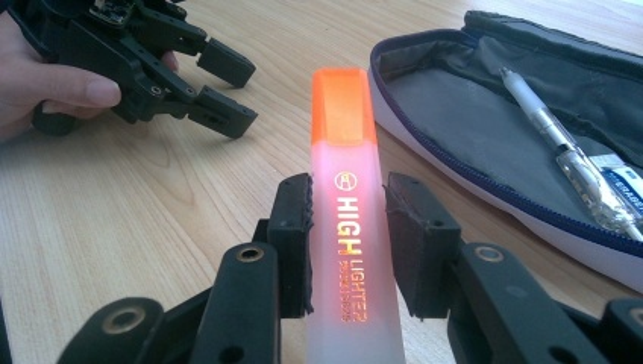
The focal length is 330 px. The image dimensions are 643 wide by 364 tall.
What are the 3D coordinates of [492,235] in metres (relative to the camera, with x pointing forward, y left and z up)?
(0.177, -0.092, -0.029)

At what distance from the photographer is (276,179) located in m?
0.207

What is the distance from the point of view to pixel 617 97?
21.1 centimetres

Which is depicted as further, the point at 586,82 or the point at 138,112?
the point at 586,82

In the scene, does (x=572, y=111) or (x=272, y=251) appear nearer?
(x=272, y=251)

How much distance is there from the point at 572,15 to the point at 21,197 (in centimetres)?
51.3

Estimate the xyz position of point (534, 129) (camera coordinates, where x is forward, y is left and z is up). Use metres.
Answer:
(0.222, -0.145, 0.035)

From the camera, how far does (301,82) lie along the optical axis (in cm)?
27.8

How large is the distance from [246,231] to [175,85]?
3.68 inches

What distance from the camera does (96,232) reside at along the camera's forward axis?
18.5 centimetres

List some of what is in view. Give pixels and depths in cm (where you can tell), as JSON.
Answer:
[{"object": "clear pen", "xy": [566, 155]}, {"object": "case", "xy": [486, 129], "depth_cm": 22.2}, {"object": "orange highlighter", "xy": [348, 188], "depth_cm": 9.6}]

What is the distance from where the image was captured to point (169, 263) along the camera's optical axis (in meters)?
0.171

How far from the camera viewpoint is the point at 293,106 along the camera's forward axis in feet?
0.840

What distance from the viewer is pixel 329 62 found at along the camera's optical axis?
297 mm

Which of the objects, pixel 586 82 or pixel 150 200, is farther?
pixel 586 82

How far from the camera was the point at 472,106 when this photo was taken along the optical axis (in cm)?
23.7

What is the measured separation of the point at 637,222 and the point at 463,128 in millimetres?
102

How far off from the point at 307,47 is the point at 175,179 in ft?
0.608
